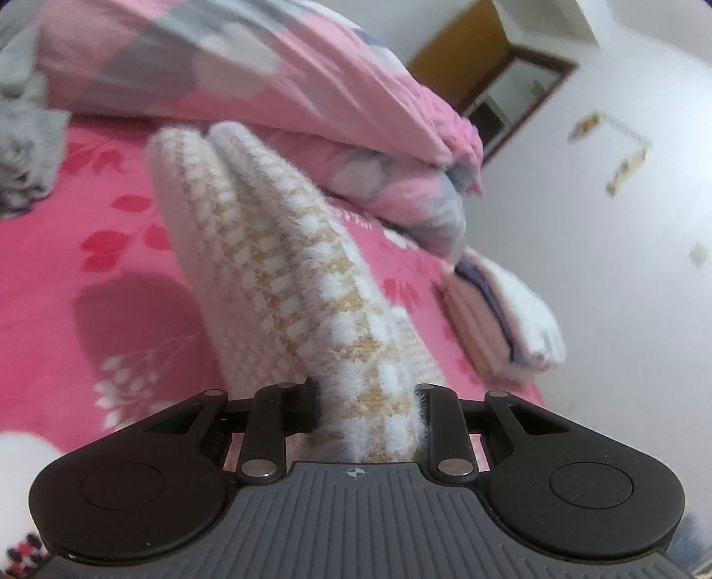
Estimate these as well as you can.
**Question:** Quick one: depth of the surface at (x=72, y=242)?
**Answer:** ~22.9 cm

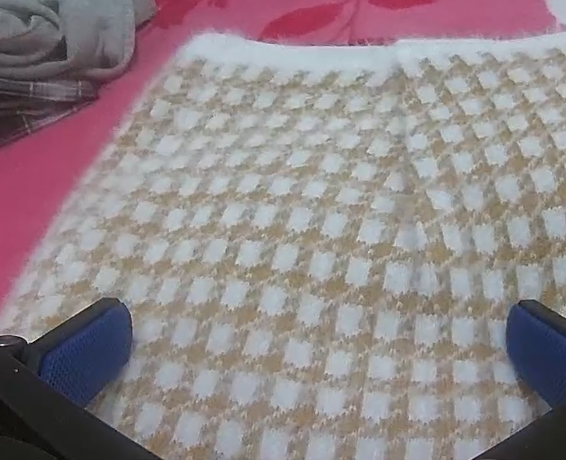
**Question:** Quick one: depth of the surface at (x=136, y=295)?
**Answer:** ~16.4 cm

